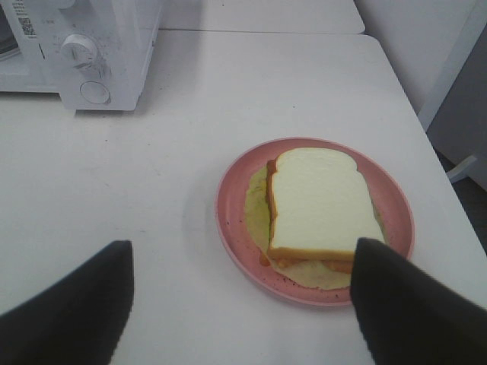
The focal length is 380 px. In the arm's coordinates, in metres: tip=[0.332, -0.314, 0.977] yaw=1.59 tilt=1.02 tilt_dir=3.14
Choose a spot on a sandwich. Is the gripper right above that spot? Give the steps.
Sandwich: pixel (319, 204)
Spot straight below the gripper: below the picture
Error right in the picture ≈ 0.088 m
Error up in the picture ≈ 0.151 m
Picture right, in the arm's axes = (cos(yaw), sin(yaw)) = (cos(1.59), sin(1.59)) = (-0.019, 1.000)
Picture up, in the arm's axes = (-sin(yaw), cos(yaw)) = (-1.000, -0.019)
Move = error right * picture right + error up * picture up = 0.088 * (-0.019, 1.000) + 0.151 * (-1.000, -0.019) = (-0.153, 0.085) m
Target = tip + move = (0.332, -0.314) + (-0.153, 0.085) = (0.179, -0.229) m
Length of the move = sqrt((-0.153)^2 + 0.085^2) = 0.175 m
Lined up (within 0.02 m)? 0.175 >= 0.02, so no
